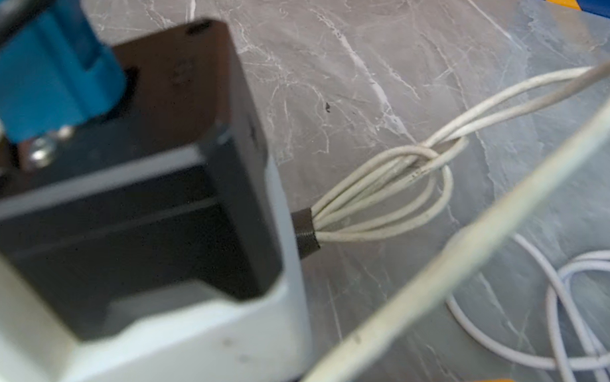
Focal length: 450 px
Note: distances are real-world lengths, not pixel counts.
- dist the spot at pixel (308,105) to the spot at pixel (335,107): 1.7 cm
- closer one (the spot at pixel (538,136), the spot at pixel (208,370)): The spot at pixel (208,370)
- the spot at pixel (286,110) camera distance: 28.8 cm
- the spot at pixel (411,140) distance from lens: 27.5 cm
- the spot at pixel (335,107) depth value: 29.2 cm
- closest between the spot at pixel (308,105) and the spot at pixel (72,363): The spot at pixel (72,363)
